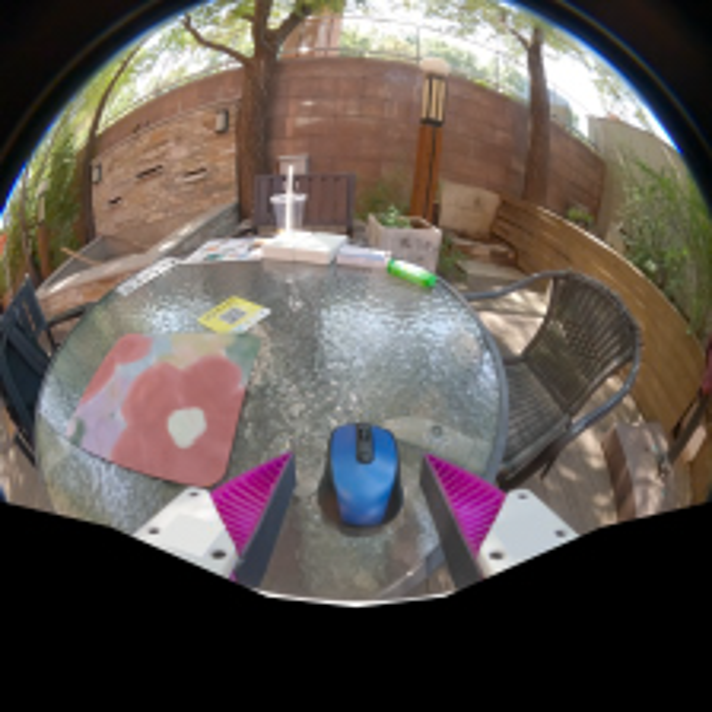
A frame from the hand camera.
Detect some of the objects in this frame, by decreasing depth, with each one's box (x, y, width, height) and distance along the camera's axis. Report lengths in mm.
white planter box: [366, 213, 76, 60]; 1686 mm
black chair: [464, 270, 175, 219]; 643 mm
clear plastic cup: [270, 194, 35, 38]; 575 mm
white box: [261, 232, 85, 32]; 519 mm
green bottle: [388, 261, 51, 25]; 478 mm
yellow card: [200, 296, 70, 38]; 372 mm
floral mouse pad: [67, 334, 194, 152]; 240 mm
blue computer mouse: [318, 423, 86, 105]; 175 mm

